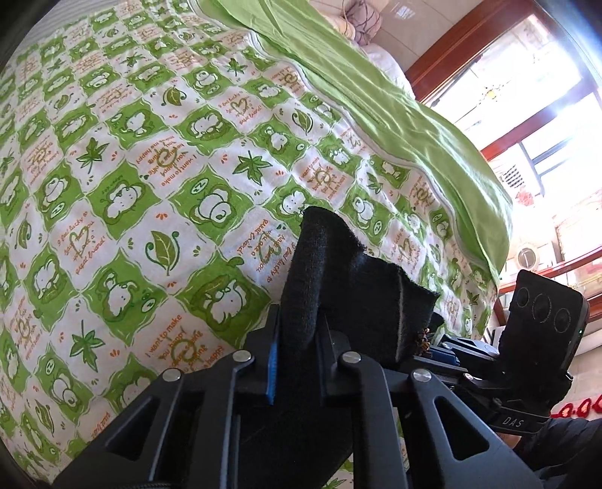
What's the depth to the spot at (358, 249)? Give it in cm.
13.5 centimeters
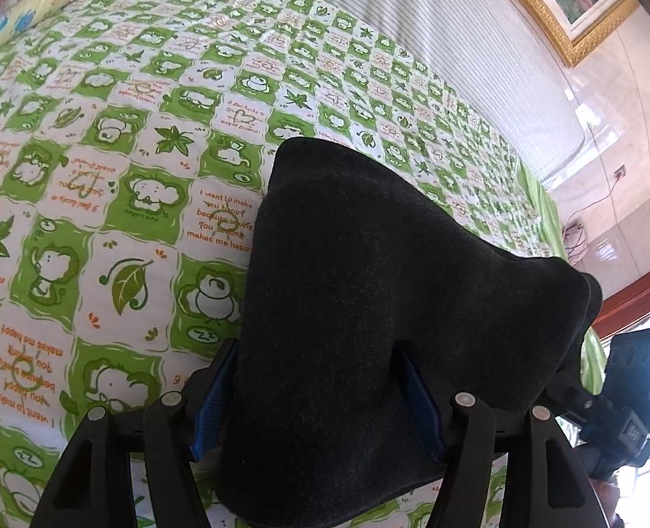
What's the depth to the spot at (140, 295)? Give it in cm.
9.9 centimeters
